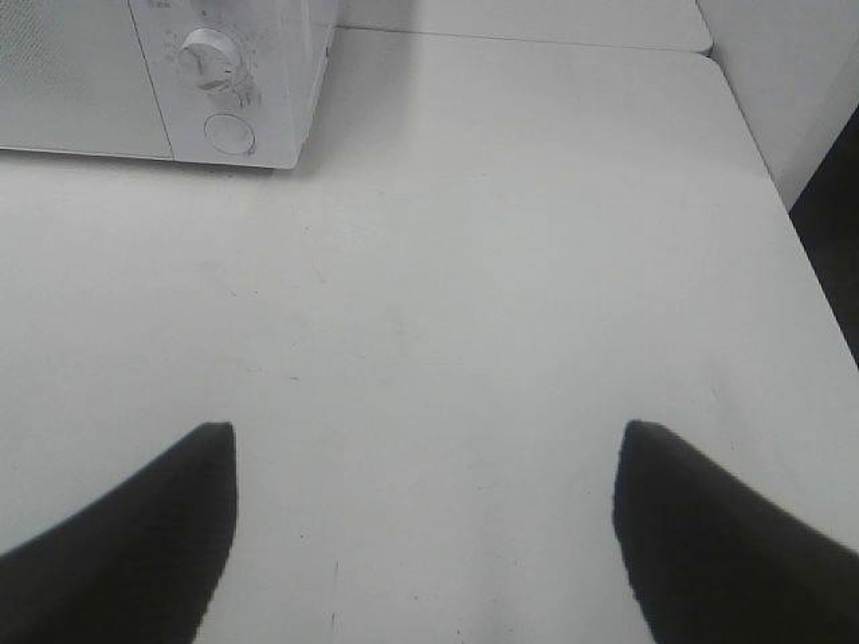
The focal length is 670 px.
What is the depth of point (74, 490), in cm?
36.1
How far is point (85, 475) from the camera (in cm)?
36.7
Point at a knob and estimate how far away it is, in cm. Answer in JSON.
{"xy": [210, 54], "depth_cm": 42.4}
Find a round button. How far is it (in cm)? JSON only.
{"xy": [228, 133], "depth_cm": 49.1}
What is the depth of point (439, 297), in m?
0.463
